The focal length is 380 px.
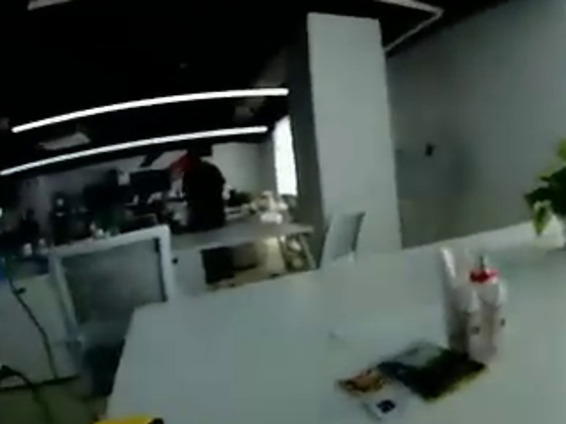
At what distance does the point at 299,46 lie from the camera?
3190 millimetres

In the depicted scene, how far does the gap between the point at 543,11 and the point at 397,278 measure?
2662mm

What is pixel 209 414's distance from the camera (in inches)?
18.88

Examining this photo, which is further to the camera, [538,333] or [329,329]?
[329,329]

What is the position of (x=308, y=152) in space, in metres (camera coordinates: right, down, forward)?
(0.206, -0.500, 3.170)

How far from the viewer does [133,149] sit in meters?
6.13

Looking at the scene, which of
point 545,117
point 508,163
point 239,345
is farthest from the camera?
point 508,163

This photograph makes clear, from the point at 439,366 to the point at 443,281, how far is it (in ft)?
0.42

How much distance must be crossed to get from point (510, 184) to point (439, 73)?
139.2 centimetres

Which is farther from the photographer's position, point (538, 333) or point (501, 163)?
point (501, 163)

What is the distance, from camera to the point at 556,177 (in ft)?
3.21

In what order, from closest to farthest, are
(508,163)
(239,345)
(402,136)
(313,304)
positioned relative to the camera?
1. (239,345)
2. (313,304)
3. (508,163)
4. (402,136)

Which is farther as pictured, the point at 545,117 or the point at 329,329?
the point at 545,117

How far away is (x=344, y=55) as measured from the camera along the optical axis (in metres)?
3.08

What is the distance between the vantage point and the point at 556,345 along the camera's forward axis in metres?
0.44

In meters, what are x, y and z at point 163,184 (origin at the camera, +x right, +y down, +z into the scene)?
(-1.690, -0.395, 5.085)

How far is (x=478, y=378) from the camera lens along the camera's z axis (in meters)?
0.43

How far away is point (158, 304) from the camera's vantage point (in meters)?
1.12

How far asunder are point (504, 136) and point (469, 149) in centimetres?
42.3

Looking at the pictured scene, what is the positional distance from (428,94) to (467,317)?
353.6cm

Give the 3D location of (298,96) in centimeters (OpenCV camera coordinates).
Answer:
(9.7, -104.0, 329.7)

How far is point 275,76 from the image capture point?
493.1cm

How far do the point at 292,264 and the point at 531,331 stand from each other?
3.91 metres
